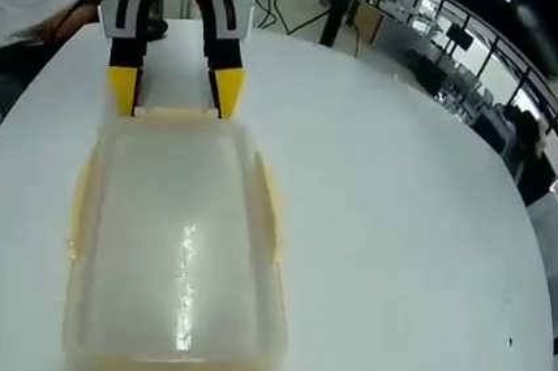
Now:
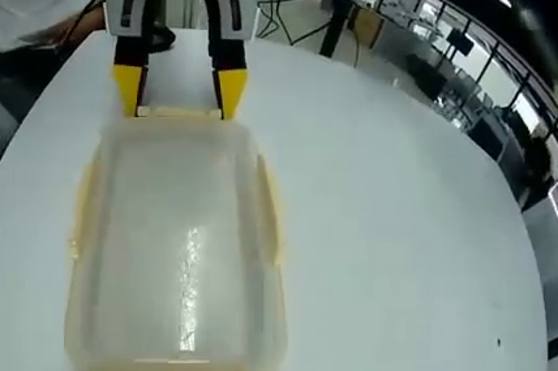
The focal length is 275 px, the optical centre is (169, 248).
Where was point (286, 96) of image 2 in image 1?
[284, 87]
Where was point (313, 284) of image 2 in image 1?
[315, 282]
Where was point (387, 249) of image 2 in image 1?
[393, 244]
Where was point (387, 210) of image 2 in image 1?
[392, 203]
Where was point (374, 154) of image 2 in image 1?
[377, 146]
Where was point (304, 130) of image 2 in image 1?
[303, 120]
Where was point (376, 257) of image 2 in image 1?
[381, 253]
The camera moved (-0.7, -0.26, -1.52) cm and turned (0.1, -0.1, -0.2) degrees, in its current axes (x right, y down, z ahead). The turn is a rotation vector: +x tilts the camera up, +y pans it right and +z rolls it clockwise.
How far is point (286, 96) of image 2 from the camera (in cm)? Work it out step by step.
Match in image 1: (284, 87)
Lens distortion: too large to triangulate
Depth ≈ 26.6 cm
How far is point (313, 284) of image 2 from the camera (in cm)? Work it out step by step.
Match in image 1: (315, 282)
Lens distortion: too large to triangulate
Depth ≈ 16.9 cm
